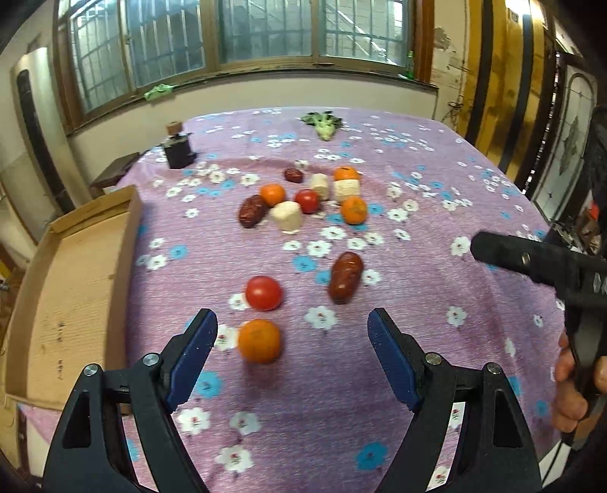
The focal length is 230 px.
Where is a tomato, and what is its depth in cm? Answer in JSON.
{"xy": [262, 293], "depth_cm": 18.4}
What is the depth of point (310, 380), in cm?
15.2
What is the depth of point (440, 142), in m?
0.484
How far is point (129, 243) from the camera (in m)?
0.223
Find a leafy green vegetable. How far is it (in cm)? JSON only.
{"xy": [325, 124], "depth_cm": 46.9}
